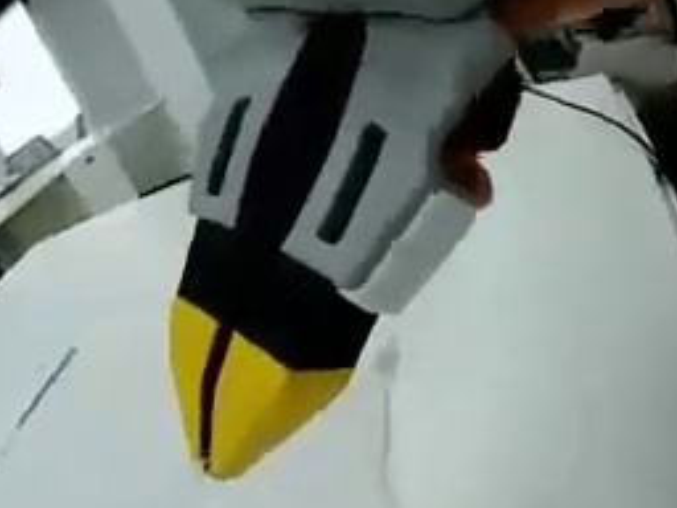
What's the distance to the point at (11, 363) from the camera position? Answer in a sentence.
The estimated depth of the point at (11, 363) from the camera is 24.6 in.

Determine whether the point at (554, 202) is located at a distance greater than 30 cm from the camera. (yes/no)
yes

